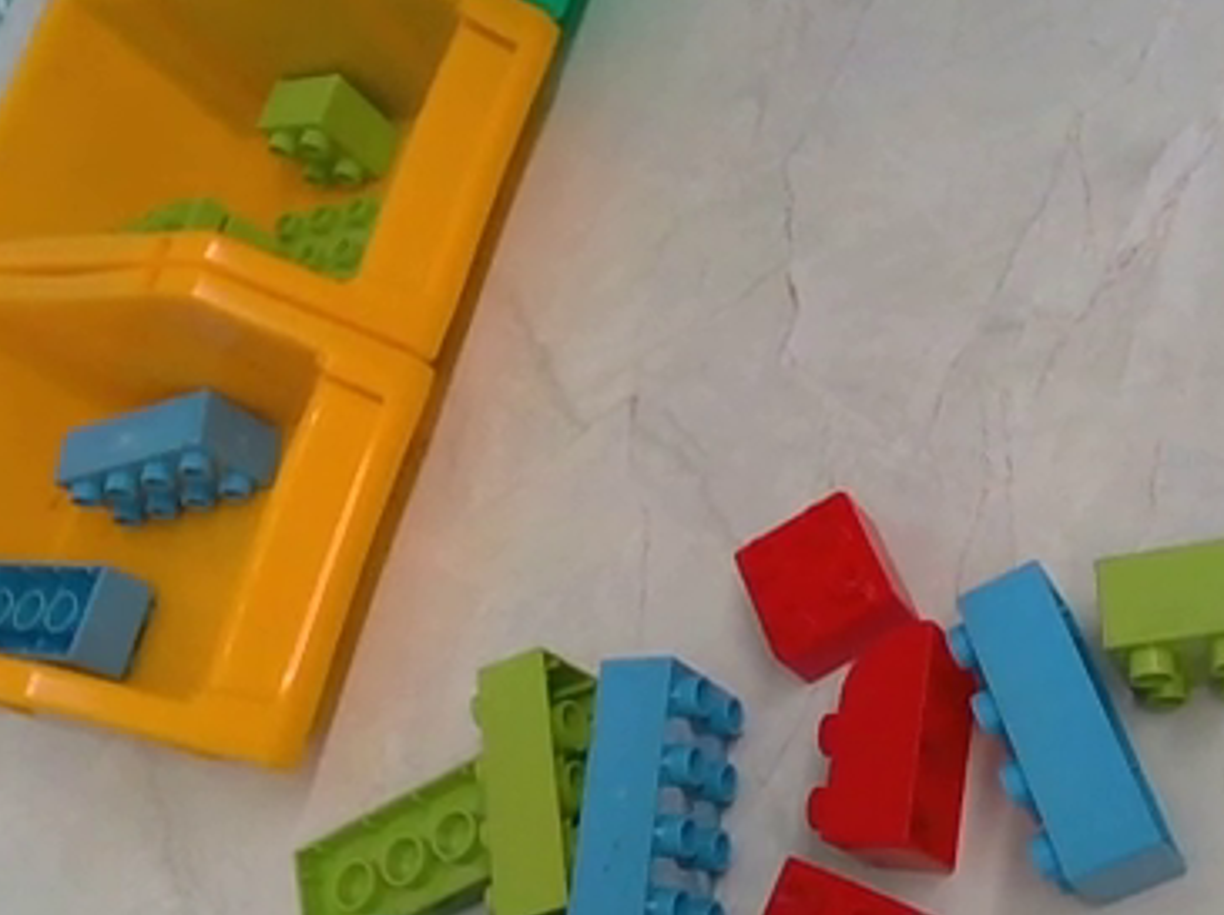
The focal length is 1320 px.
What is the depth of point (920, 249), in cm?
35.2
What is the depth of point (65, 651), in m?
0.399
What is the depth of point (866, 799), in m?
0.266
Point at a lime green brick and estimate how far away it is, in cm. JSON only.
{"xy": [1188, 608], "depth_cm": 25.3}
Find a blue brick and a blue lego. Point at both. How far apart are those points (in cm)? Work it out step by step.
Blue brick: at (652, 859), depth ≈ 28.2 cm
Blue lego: at (1104, 842), depth ≈ 24.3 cm
Difference across the image ≈ 8.9 cm
Depth difference = 28.2 − 24.3 = 3.9 cm
Distance = √(difference across the image² + depth difference²) = √(8.9² + 3.9²) = 9.7 cm
